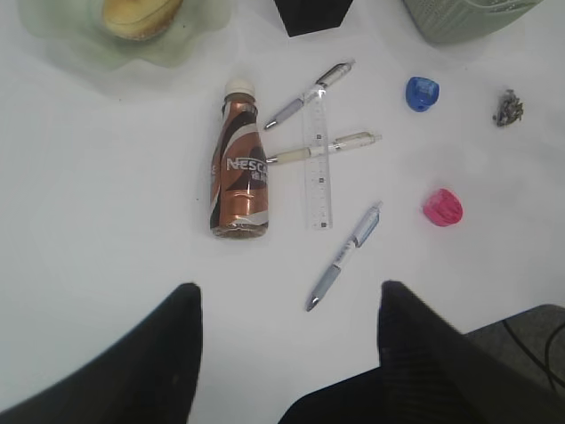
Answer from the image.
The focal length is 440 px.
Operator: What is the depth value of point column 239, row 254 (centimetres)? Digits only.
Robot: 45.1
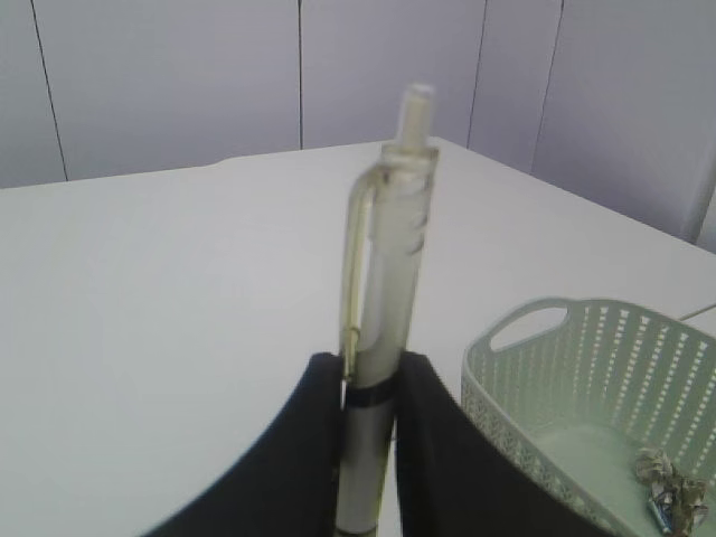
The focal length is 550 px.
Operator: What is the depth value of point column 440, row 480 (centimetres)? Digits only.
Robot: 7.3
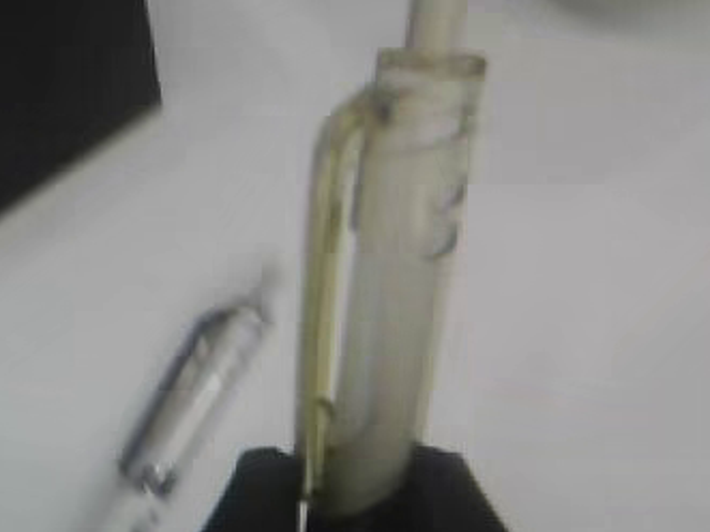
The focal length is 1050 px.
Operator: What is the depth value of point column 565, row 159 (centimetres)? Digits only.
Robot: 29.0
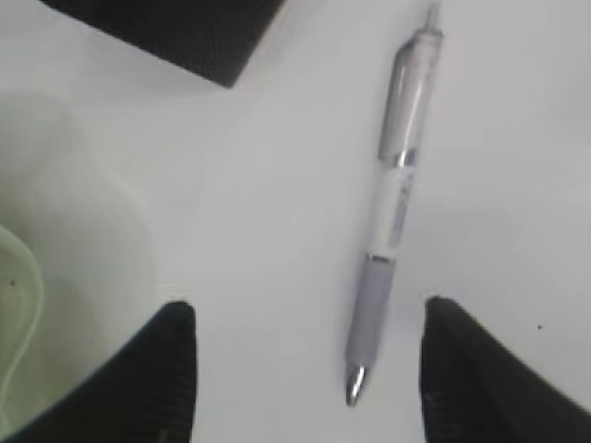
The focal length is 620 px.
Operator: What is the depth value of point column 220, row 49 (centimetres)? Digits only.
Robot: 22.2
